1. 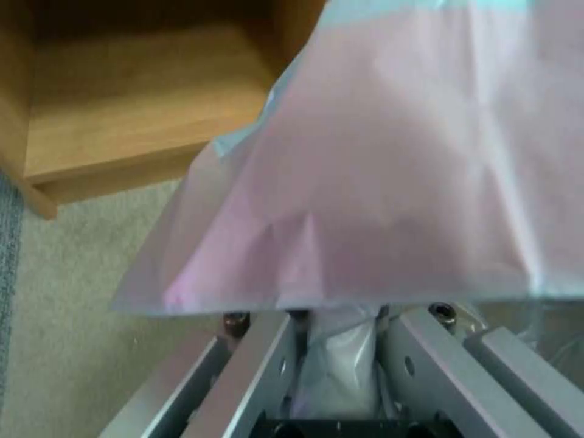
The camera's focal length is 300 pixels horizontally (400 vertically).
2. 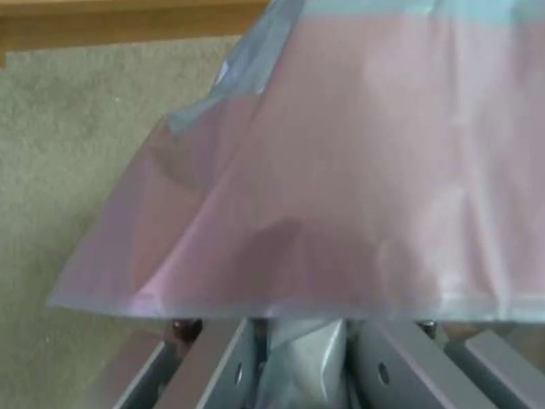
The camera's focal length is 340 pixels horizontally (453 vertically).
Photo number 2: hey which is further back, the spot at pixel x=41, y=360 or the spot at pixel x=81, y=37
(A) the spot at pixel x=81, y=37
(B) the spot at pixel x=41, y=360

(A)

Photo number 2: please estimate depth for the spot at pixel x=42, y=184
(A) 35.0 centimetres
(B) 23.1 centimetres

(A)

